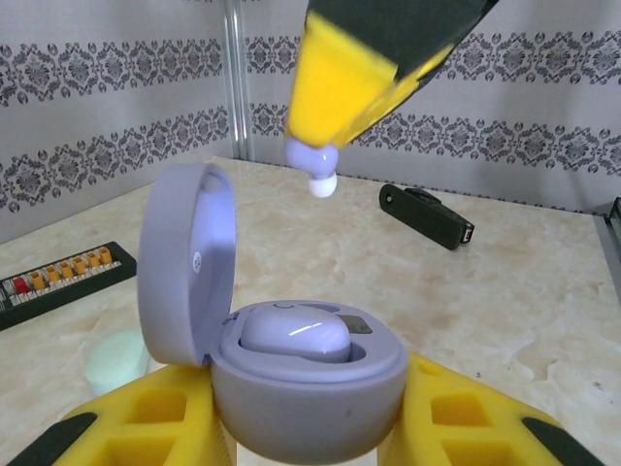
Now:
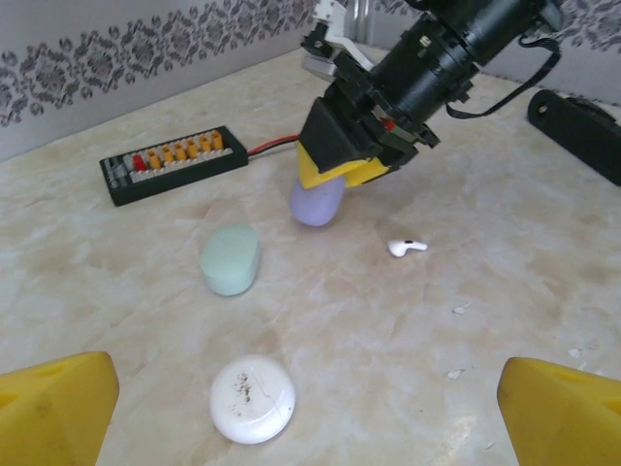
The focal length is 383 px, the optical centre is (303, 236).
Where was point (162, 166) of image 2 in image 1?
[47, 286]
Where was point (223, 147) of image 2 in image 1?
[112, 260]
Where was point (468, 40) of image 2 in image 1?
hidden
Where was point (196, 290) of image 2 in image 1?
[81, 402]
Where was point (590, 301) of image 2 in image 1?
[439, 343]
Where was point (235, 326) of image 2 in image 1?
hidden
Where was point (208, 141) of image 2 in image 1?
[96, 257]
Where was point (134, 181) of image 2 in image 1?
[14, 304]
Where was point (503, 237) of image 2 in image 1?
[368, 304]
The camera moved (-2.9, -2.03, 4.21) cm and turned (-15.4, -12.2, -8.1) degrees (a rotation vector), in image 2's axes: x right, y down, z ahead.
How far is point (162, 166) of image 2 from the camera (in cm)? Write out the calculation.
Match in image 1: (47, 286)
Lens distortion: small
Without the rotation = (47, 286) rotated by (15.4, 12.2, 8.1) degrees = (152, 155)
Parallax in y = 155 - 166 = -11 px
Pixels from centre = 155 - 236 = -81 px
Depth = (focal length * move down - pixels from centre * move ahead) / parallax = (383 * (-2.03) - (-81) * 4.21) / (-11) = (-777.49 - (-341.01)) / (-11) = -436.48 / (-11) = 39.7 cm
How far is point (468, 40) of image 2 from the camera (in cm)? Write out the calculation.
Match in image 1: hidden, so can't triangulate
Estimated depth ~ 23.9 cm
